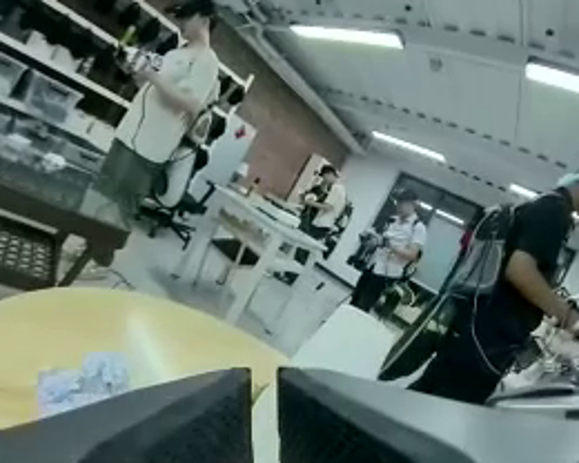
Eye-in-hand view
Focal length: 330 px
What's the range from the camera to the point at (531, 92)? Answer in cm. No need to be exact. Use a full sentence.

The distance from the camera to the point at (531, 92) is 262 centimeters.

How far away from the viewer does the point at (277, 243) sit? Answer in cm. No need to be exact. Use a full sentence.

From the viewpoint of this photo, the point at (277, 243) is 209 centimeters away.

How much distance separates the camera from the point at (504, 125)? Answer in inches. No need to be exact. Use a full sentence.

Along the camera's viewing axis, the point at (504, 125) is 136 inches out.

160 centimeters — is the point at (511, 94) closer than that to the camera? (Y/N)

N.

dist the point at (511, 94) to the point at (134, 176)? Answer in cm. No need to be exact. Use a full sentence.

A straight line from the point at (511, 94) to the point at (134, 176) would be 338 centimeters long.

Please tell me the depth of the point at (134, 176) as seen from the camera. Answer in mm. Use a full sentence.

From the viewpoint of this photo, the point at (134, 176) is 1688 millimeters away.

